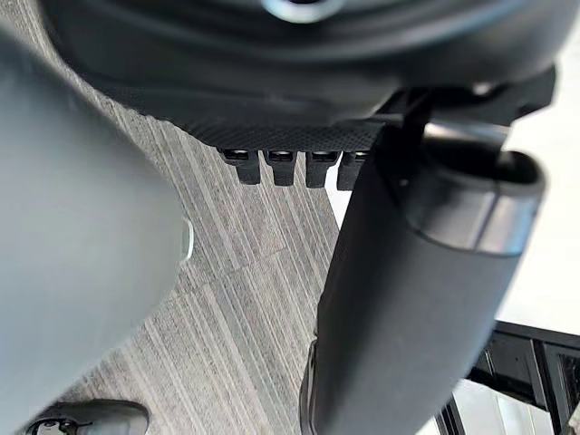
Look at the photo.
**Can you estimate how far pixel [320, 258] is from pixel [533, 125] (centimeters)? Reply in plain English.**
Straight-line distance, pixel [533, 125] to pixel [320, 258]: 44.7 cm.

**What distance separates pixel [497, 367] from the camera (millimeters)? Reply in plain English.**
Pixel [497, 367] has a depth from the camera of 444 mm.

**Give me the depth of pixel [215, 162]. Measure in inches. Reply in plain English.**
From the lens, pixel [215, 162] is about 21.5 in away.

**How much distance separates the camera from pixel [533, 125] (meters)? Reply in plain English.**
Pixel [533, 125] sits 0.300 m from the camera.

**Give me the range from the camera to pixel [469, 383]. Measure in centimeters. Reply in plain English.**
Pixel [469, 383] is at a depth of 50.2 cm.

